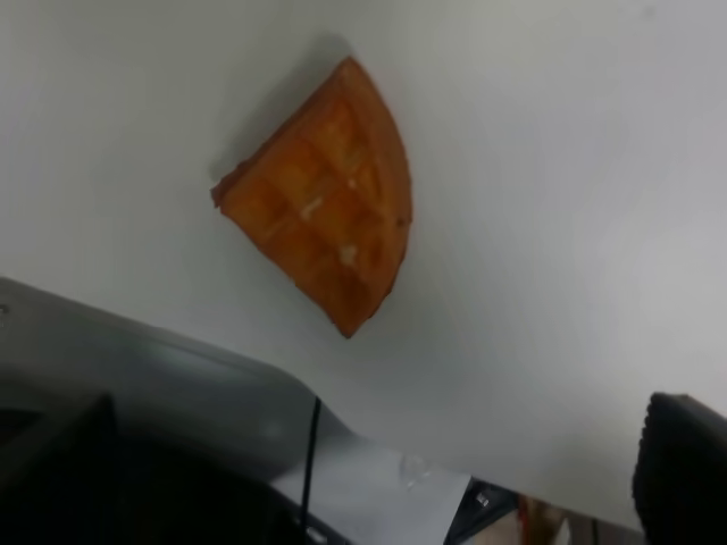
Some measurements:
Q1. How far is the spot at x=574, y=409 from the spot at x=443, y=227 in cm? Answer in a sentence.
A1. Going straight from the spot at x=574, y=409 to the spot at x=443, y=227 covers 10.5 centimeters.

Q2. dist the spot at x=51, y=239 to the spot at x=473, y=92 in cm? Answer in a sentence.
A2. Going straight from the spot at x=51, y=239 to the spot at x=473, y=92 covers 20.1 centimeters.

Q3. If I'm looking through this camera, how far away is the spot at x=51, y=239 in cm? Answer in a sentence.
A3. The z-distance from the camera to the spot at x=51, y=239 is 32.0 centimeters.

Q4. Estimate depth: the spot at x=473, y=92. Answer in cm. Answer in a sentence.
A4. The camera is separated from the spot at x=473, y=92 by 27.4 centimeters.

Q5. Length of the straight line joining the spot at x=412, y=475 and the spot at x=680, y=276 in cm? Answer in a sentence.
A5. The spot at x=412, y=475 and the spot at x=680, y=276 sit about 29.6 centimeters from each other.

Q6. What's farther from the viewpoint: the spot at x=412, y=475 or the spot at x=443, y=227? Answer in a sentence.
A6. Of the spot at x=412, y=475 and the spot at x=443, y=227, the more distant from the viewpoint is the spot at x=412, y=475.

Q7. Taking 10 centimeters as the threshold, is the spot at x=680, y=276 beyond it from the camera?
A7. yes

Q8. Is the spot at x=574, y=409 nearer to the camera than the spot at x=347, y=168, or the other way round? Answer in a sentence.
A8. Between the spot at x=347, y=168 and the spot at x=574, y=409, the one that comes first in depth is the spot at x=347, y=168.

